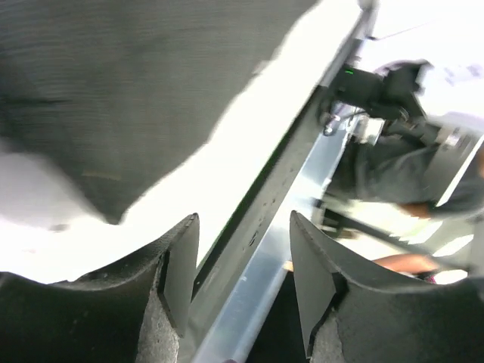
I need to move sideways to line up with the dark shirt at (128, 83), and the move is 51 millimetres left.
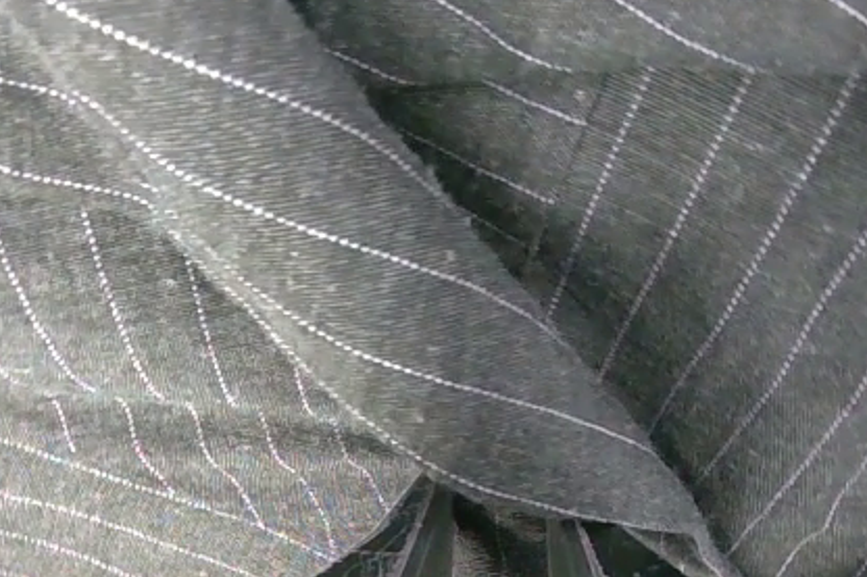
I need to move sideways to line up with the cloth at (849, 330), and the move is 52 millimetres right.
